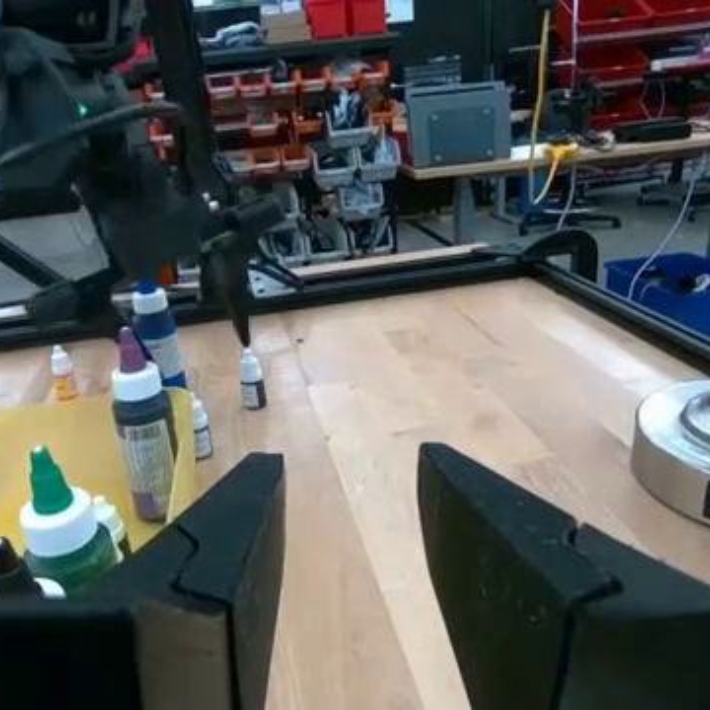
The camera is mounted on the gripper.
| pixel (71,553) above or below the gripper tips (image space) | below |
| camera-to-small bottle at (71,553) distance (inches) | 10 |
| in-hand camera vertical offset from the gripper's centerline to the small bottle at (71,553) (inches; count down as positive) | 4 |
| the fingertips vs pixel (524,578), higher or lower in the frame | higher |
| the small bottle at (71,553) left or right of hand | left |
